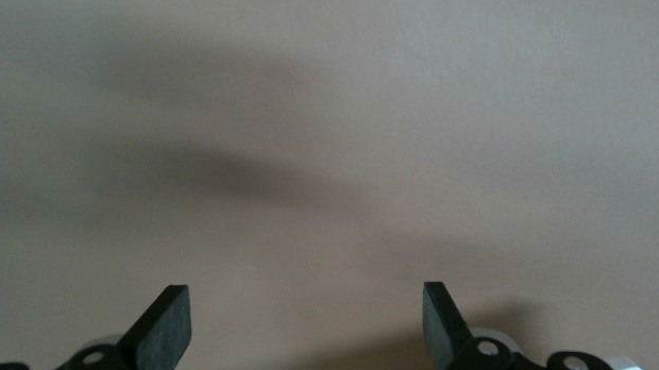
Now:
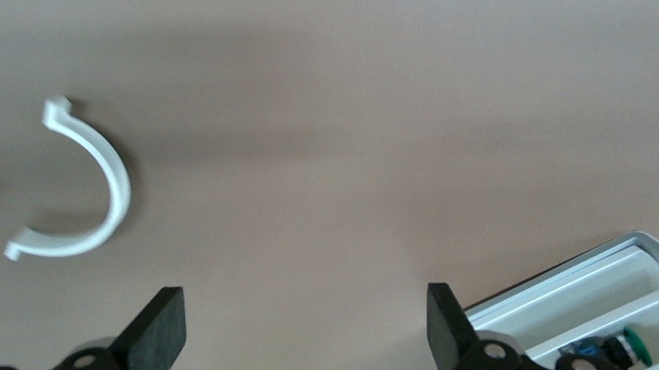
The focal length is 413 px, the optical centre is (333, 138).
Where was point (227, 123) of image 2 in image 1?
[62, 172]
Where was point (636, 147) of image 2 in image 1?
[613, 343]
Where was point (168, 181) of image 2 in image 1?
out of view
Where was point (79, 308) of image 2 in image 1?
out of view
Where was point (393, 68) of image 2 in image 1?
[321, 159]
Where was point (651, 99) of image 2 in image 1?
[643, 287]
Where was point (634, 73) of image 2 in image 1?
[629, 249]
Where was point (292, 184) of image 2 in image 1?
[138, 282]
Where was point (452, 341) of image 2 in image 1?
on the gripper
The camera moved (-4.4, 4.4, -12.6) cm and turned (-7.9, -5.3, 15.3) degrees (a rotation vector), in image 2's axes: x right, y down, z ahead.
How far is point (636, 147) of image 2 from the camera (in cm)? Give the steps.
In image 1: (613, 343)
Lens distortion: small
With the camera's turn undone = (613, 343) rotated by (7.9, 5.3, -15.3) degrees = (697, 203)
Parallax in x = 697 - 636 = 61 px
Pixels from centre = 697 - 333 = 364 px
Depth = (focal length · move right - pixels from centre · move ahead) / parallax = (413 · (-4.4) - 364 · (-12.6)) / 61 = (-1817.2 - (-4586.4)) / 61 = 2769.2 / 61 = 45.4 cm
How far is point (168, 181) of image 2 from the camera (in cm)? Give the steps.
In image 1: out of view, so can't triangulate
Estimated depth ≈ 44.7 cm
